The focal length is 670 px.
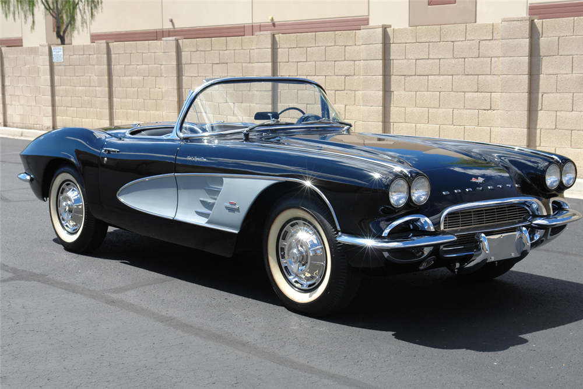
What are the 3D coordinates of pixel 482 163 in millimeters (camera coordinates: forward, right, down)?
(4352, 1246, -202)

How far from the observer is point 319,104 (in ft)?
18.0

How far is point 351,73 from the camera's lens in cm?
1288

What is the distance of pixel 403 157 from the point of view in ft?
13.7

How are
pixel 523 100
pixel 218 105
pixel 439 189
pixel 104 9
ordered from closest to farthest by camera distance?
1. pixel 439 189
2. pixel 218 105
3. pixel 523 100
4. pixel 104 9

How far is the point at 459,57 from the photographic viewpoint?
1140 cm

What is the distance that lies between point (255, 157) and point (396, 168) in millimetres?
983

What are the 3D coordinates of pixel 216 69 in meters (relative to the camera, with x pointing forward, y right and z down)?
(15.41, -1.73, -2.88)

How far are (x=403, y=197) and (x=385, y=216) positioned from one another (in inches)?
5.9

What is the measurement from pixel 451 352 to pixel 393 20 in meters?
16.8

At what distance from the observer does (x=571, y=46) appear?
10.2m

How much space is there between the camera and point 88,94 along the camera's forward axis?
1848 centimetres

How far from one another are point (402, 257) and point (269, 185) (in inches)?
38.9

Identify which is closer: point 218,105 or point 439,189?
point 439,189

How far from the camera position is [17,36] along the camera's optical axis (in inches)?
1219

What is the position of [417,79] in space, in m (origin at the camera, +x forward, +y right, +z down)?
(11.99, 2.26, -2.08)

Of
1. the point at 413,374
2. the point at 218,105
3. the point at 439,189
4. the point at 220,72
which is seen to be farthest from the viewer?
the point at 220,72

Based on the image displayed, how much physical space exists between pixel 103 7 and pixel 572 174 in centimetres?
2517

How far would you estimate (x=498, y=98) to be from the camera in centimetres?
1104

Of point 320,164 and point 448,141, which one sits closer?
point 320,164

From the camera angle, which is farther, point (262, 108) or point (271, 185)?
point (262, 108)

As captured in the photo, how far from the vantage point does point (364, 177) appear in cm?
374

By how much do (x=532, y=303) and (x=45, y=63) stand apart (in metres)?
17.8
